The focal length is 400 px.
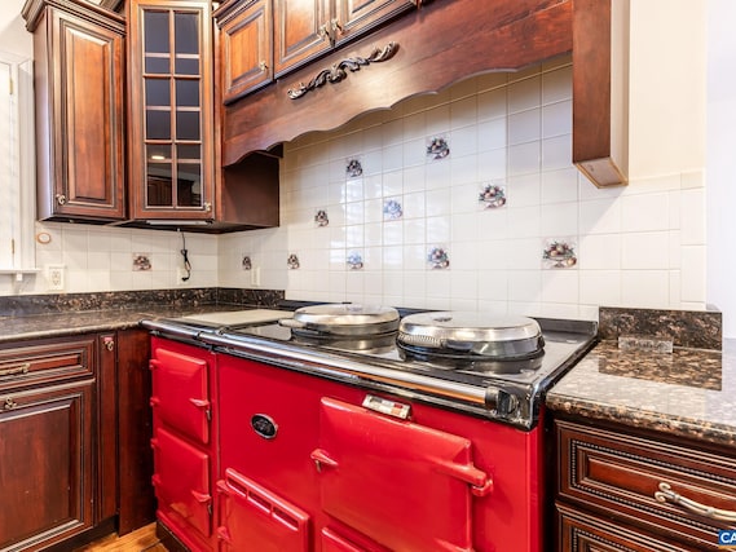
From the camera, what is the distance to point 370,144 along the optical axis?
69.6 inches

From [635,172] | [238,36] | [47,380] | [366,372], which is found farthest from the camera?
[238,36]

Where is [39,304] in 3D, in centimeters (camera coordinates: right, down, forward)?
(-159, 14, 184)

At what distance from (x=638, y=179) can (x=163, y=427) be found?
1880 millimetres

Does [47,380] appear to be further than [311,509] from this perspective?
Yes

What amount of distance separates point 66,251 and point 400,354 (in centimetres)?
192

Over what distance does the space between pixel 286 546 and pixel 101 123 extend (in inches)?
74.7

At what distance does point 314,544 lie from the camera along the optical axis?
3.39 ft

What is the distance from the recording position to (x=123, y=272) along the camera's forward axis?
7.02ft

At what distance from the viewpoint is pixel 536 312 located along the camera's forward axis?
1.35 m

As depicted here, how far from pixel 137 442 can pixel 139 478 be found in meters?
0.16

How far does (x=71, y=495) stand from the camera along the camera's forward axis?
1.49 m

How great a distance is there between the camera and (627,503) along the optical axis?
67 centimetres

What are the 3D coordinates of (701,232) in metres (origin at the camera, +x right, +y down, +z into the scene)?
(0.88, -0.12, 1.09)

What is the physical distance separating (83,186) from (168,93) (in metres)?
0.58

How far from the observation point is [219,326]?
4.55ft

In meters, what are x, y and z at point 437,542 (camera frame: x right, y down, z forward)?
(0.13, 0.51, 0.77)

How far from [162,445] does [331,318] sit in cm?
101

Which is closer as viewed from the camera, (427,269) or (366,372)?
(366,372)

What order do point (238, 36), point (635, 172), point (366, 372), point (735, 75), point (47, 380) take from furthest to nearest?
point (735, 75), point (238, 36), point (47, 380), point (635, 172), point (366, 372)

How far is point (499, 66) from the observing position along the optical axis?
3.42 ft

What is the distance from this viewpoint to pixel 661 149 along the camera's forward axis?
114 cm
